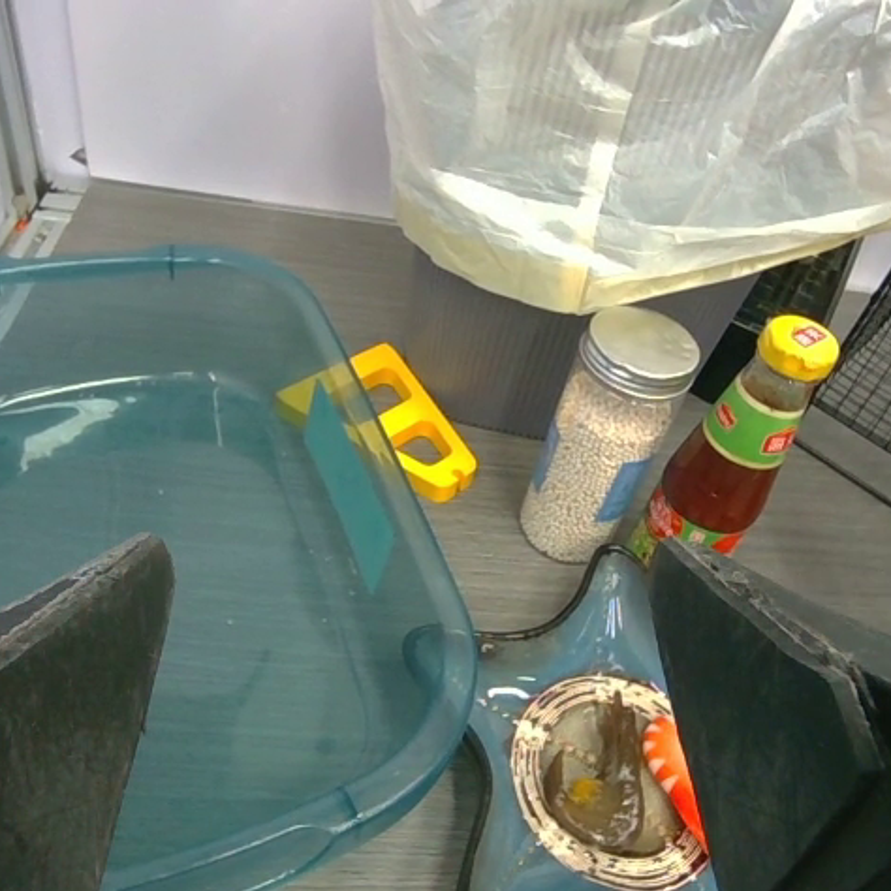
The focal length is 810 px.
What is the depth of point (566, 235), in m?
0.397
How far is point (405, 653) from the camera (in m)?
0.385
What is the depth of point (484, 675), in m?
0.401
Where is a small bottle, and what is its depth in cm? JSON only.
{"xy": [705, 502], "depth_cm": 40.6}
